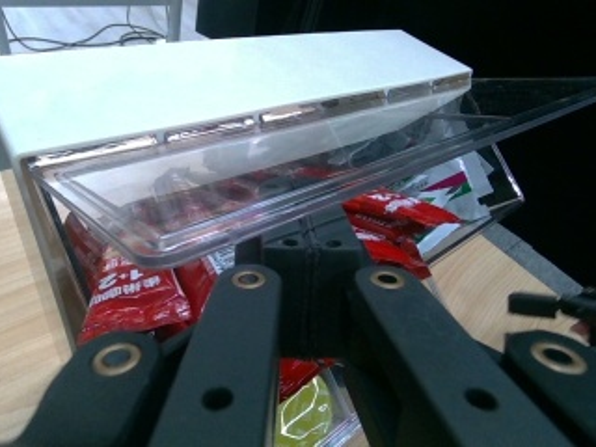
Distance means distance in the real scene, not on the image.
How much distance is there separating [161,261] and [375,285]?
0.04 metres

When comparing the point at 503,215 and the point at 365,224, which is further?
the point at 503,215

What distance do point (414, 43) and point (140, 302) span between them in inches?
10.19

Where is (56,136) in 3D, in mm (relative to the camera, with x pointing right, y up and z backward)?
(-75, 27, -120)

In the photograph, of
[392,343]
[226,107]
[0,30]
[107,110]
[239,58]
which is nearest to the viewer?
[392,343]

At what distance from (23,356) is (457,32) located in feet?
4.05

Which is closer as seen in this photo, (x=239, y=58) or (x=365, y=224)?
(x=365, y=224)

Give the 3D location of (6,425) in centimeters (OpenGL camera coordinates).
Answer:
(-20.6, -14.3, -26.9)

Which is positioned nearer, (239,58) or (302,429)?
(239,58)

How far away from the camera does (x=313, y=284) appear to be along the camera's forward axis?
0.09 metres

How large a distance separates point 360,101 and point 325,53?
0.04 m

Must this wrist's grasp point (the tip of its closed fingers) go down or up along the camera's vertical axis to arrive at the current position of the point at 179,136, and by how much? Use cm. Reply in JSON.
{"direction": "up", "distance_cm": 2.8}

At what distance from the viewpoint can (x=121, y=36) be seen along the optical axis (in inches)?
80.14

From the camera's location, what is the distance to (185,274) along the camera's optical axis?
0.371 ft

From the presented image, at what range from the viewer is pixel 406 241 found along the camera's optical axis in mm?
163

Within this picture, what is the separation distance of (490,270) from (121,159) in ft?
1.71

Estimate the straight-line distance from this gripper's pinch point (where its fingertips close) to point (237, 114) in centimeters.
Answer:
7.1

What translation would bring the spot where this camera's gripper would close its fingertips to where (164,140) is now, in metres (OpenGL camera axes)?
(-0.045, 0.025, -0.035)

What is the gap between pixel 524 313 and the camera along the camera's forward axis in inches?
16.26

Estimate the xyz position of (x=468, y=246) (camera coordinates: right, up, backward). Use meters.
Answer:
(0.229, -0.032, -0.564)

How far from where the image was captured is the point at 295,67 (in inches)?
8.14

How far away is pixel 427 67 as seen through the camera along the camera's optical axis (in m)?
0.26

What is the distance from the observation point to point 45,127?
0.407ft

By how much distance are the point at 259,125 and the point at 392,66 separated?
0.12m

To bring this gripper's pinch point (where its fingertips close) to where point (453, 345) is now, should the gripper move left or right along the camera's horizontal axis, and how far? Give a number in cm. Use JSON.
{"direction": "right", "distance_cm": 2.6}

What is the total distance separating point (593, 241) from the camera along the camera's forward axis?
1.19 meters

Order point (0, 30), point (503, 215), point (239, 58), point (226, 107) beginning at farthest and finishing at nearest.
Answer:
point (0, 30) > point (503, 215) > point (239, 58) > point (226, 107)
